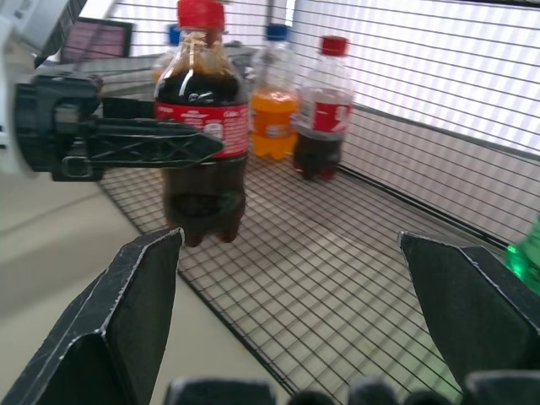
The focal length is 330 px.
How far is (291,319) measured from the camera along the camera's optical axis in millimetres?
242

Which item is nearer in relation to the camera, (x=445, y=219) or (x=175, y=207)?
(x=175, y=207)

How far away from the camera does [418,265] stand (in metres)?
0.095

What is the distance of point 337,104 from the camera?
357mm

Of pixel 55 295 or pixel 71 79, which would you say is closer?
pixel 71 79

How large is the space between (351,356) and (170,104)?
0.658 ft

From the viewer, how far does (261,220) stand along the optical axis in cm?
33.7

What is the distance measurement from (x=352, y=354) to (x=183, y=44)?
0.232 metres

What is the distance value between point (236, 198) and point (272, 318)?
9.1 cm

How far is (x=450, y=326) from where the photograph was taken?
0.079 metres

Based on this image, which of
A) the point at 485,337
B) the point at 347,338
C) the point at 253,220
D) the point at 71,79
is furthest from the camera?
the point at 253,220

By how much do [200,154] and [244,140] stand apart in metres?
0.037

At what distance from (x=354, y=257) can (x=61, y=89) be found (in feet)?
0.836

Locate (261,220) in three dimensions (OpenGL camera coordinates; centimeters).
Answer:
(-0.4, -1.8, -33.7)

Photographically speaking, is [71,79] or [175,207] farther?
[175,207]

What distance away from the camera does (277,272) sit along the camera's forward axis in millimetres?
280

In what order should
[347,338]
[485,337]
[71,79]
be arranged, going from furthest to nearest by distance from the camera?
[347,338] → [71,79] → [485,337]

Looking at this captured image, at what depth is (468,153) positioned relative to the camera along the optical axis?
1.270 ft

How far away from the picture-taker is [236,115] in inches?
8.60

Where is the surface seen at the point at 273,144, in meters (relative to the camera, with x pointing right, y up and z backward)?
(0.010, 0.075, -0.431)

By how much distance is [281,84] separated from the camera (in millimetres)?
410

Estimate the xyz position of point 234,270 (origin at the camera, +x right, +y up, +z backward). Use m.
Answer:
(-0.027, -0.056, -0.277)

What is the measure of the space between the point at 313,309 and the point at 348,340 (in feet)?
0.109
